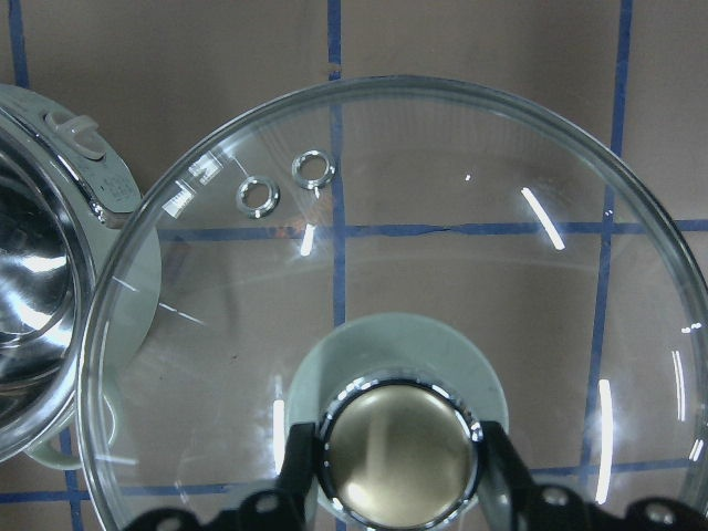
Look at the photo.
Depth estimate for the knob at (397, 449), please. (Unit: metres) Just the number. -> 0.136
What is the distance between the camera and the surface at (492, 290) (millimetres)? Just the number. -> 446
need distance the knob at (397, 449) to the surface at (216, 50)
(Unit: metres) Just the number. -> 0.358
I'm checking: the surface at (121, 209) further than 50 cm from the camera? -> No.
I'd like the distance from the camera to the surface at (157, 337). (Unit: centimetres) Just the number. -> 37.0
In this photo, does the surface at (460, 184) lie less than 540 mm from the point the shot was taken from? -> Yes.
